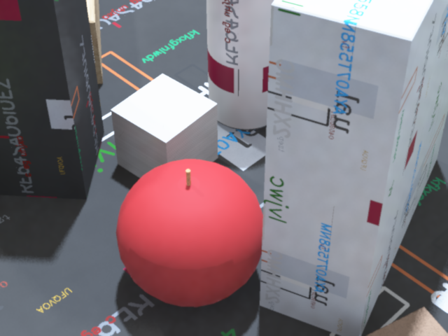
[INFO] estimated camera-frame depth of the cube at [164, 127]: 551 millimetres.
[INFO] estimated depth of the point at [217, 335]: 497 millimetres.
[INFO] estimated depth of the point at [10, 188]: 571 millimetres.
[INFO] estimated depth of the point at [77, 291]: 520 millimetres.
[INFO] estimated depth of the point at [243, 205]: 477 millimetres.
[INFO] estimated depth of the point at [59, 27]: 481 millimetres.
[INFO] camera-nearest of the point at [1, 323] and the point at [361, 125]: The point at [361, 125].
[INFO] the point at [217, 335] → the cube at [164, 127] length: 136 millimetres.
